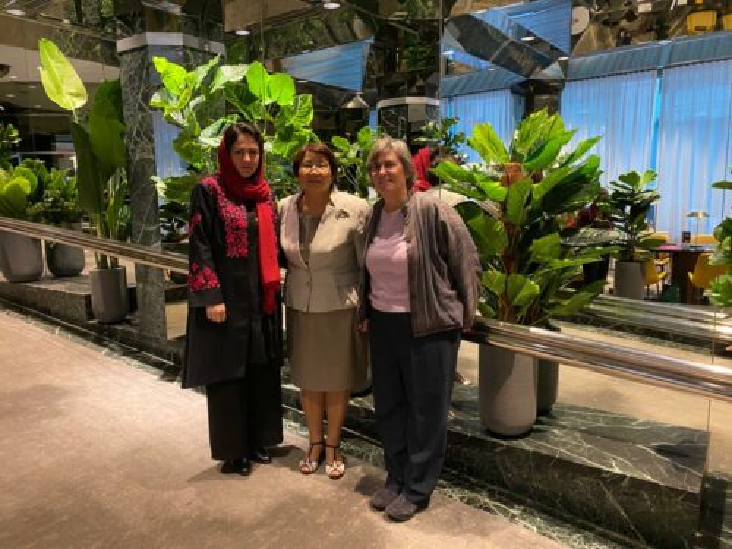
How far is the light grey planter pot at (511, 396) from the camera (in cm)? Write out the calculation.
Edge pixels: (508, 349), (507, 437)
True span ≈ 36.7 cm
Apparent span = √((508 - 507)² + (437 - 349)²) = 88 px
Focal length ≈ 580 px
Distance from the camera = focal length × true span / apparent span = 580 × 36.7 / 88 = 241.9 cm
